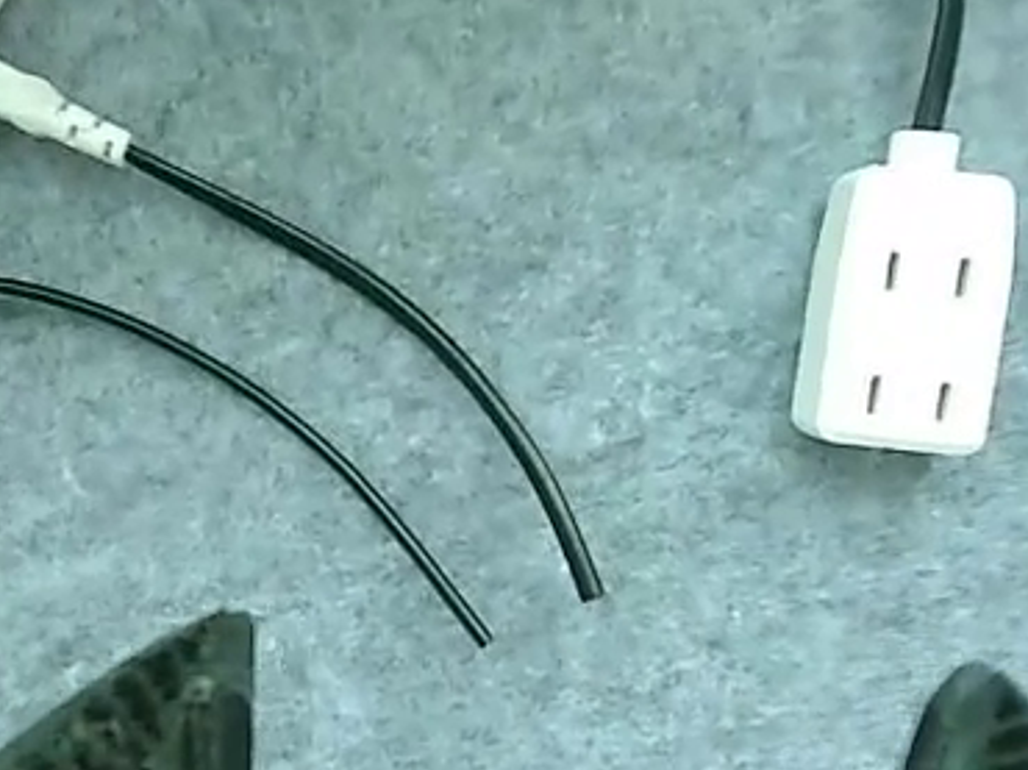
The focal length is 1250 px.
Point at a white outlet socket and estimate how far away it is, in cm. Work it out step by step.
Location: (907, 309)
Endpoints: (885, 448), (934, 132)
Apparent size = √((934 - 885)² + (448 - 132)²) = 320 px
Actual size ≈ 5.7 cm
Depth = focal length × actual size / apparent size = 1250 × 5.7 / 320 = 22.3 cm
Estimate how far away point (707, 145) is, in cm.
24.1
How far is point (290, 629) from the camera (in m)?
0.264
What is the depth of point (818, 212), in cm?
24.0
